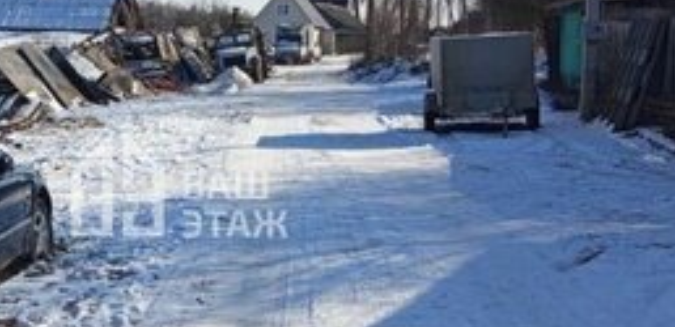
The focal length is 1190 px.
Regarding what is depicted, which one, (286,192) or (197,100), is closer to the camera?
(286,192)

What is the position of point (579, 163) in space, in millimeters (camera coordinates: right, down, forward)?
(3376, 20, 17558)

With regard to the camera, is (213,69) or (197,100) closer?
(197,100)

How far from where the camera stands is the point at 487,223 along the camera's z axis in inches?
470

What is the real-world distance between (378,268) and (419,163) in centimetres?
836

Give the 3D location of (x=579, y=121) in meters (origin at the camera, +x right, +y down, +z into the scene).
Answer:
(4.77, -0.81, 24.86)

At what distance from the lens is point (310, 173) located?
54.6ft

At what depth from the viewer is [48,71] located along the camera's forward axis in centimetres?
3105

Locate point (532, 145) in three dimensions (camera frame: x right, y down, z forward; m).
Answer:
(3.20, -0.28, 20.56)

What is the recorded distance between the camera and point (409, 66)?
5368 centimetres

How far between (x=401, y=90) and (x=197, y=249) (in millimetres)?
31416

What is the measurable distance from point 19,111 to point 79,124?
1482mm

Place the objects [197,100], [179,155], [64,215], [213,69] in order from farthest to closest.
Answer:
[213,69]
[197,100]
[179,155]
[64,215]

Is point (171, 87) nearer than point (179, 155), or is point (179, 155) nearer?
point (179, 155)

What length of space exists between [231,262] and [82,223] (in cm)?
282

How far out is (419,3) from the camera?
3184 inches

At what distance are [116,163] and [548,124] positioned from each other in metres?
10.2

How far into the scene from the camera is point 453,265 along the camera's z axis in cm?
970

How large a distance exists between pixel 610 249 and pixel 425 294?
2.15m

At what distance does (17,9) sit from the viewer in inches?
1929

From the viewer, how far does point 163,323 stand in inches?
305

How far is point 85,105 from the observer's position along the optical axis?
105 feet

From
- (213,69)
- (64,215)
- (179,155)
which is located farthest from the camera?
(213,69)
